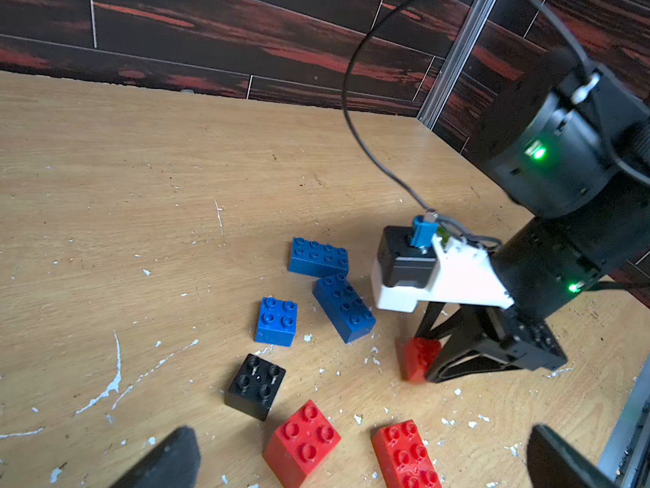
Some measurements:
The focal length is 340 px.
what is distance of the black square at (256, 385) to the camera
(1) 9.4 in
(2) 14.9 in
1
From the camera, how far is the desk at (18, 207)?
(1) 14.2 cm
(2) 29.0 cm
2
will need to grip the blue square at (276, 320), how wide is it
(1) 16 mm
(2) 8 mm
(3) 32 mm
3
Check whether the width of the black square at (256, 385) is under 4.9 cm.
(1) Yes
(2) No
1
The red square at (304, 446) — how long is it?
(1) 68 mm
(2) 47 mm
2
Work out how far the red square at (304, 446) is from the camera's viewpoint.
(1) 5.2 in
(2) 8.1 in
2
